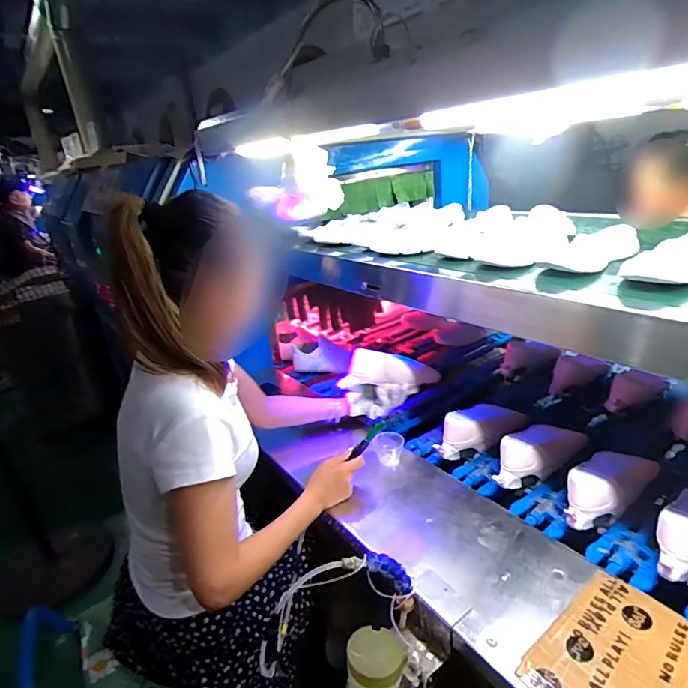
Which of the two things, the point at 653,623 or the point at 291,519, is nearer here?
the point at 653,623

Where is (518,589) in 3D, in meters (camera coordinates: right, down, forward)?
(0.247, 0.347, 0.651)

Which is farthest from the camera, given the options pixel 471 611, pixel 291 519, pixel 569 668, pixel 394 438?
pixel 394 438

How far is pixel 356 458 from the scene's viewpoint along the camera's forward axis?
0.850 metres

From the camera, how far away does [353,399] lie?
3.433 ft

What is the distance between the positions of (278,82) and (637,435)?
1043 millimetres

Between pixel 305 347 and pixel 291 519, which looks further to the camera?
pixel 305 347

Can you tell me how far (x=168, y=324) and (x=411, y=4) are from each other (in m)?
0.830

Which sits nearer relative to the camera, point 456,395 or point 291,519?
point 291,519

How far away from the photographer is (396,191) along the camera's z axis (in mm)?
1593

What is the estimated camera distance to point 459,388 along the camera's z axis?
1199 mm

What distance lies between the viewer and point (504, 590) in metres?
0.650

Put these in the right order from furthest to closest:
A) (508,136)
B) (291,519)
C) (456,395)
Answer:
(508,136) > (456,395) > (291,519)

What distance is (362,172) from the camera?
1512mm

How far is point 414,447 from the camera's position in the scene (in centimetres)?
102.2

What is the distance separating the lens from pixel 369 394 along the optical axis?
3.349ft

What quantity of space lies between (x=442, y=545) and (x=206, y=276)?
562mm

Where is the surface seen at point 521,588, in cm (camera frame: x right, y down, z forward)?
(25.2, 34.6, 65.1)

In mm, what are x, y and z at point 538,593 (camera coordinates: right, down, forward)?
(271, 347, 641)

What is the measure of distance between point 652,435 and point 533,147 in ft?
3.460

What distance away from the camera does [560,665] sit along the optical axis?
21.65 inches

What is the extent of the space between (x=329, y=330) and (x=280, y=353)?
206 mm

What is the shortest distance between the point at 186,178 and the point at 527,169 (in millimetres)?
1162
